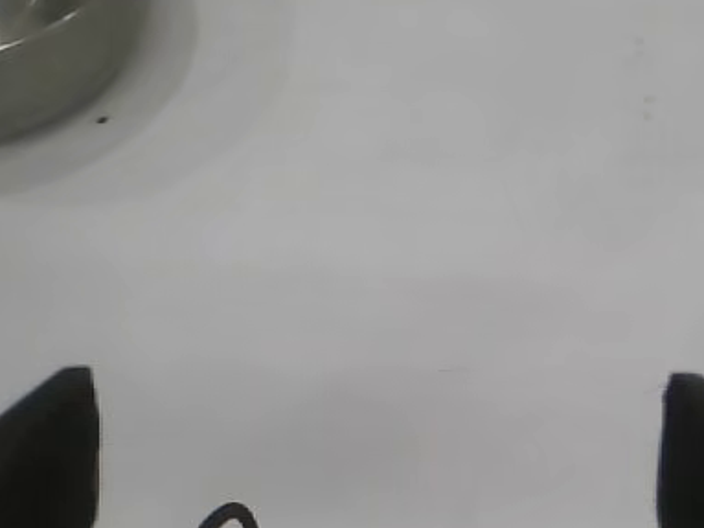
**Question:** Distance of the spot at pixel (304,126) relative to the spot at pixel (482,390)?
(A) 22 cm
(B) 15 cm
**Answer:** (B) 15 cm

**Question:** Compute the depth of the spot at pixel (353,505) in camera coordinates.
(A) 32 cm
(B) 23 cm
(C) 11 cm
(D) 16 cm
**Answer:** (A) 32 cm

**Question:** please estimate depth for the spot at pixel (304,126)
(A) 28 cm
(B) 12 cm
(C) 18 cm
(D) 42 cm
**Answer:** (D) 42 cm

**Question:** Checking: how far is the spot at pixel (519,278) from my camera right now?
(A) 37 cm
(B) 19 cm
(C) 72 cm
(D) 139 cm
**Answer:** (A) 37 cm

**Question:** i need the depth for the spot at pixel (311,247)
(A) 27 cm
(B) 38 cm
**Answer:** (B) 38 cm

